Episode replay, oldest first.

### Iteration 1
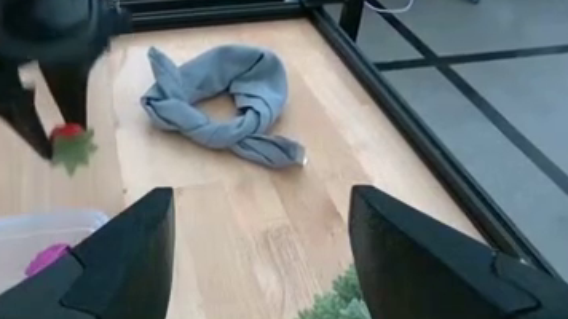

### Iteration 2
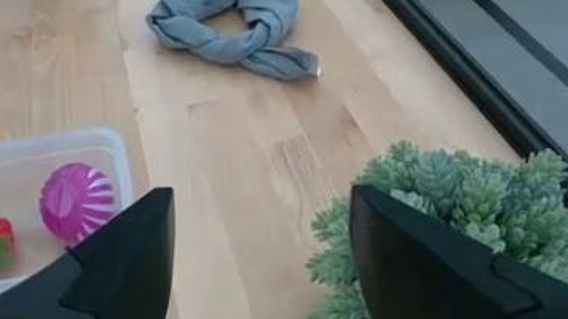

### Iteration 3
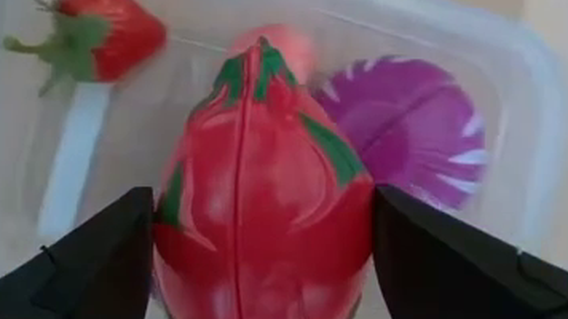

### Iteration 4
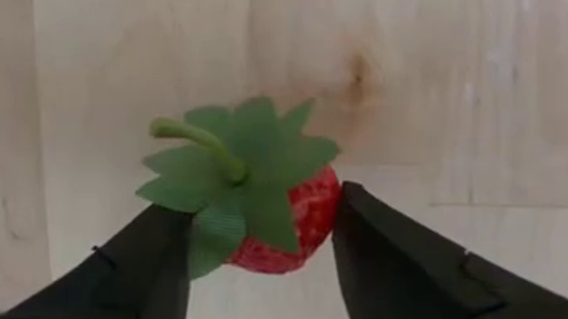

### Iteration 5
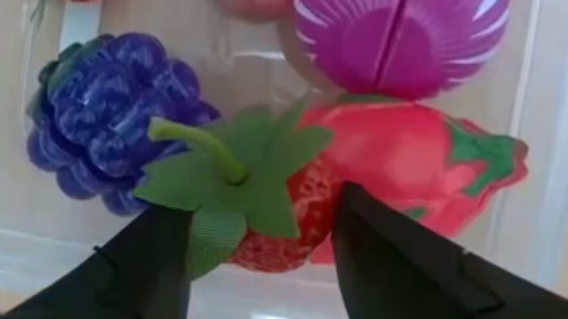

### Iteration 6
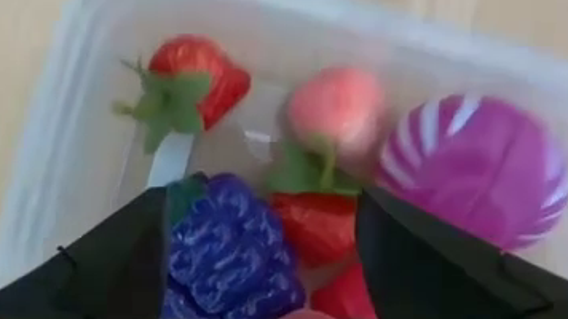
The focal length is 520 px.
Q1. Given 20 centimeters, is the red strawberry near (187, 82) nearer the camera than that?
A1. Yes

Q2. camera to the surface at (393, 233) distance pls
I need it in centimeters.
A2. 9.1 centimeters

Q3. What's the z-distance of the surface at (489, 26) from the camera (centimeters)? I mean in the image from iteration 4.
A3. 12.0 centimeters

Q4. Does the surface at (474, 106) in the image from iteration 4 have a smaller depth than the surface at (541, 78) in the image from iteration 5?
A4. Yes

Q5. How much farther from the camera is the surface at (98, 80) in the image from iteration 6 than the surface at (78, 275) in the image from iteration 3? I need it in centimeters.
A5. 8.1 centimeters

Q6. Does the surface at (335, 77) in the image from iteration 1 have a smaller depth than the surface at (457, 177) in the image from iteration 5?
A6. No

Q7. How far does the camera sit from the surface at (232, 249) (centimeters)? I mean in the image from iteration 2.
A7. 37.6 centimeters

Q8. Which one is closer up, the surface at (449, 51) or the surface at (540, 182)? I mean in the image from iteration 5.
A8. The surface at (449, 51)

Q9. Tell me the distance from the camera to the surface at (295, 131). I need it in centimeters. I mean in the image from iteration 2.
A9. 45.6 centimeters

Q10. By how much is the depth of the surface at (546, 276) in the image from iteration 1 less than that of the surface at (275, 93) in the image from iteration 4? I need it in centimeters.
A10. 4.4 centimeters

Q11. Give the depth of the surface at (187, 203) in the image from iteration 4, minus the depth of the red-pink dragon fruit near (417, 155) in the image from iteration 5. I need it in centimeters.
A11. -3.6 centimeters

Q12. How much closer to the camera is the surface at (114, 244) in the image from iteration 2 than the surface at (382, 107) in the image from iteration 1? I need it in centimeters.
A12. 53.6 centimeters

